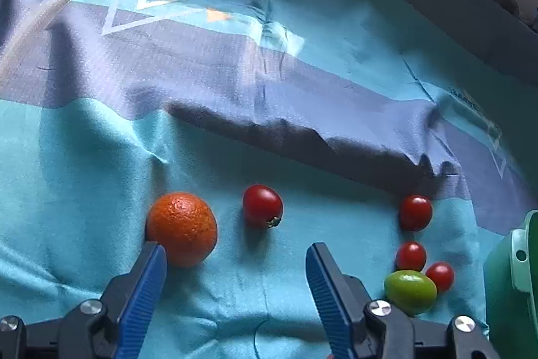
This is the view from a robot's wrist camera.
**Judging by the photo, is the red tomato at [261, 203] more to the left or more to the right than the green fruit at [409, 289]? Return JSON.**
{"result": "left"}

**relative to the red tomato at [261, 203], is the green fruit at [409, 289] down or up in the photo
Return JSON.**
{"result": "down"}

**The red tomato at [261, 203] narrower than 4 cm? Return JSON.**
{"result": true}

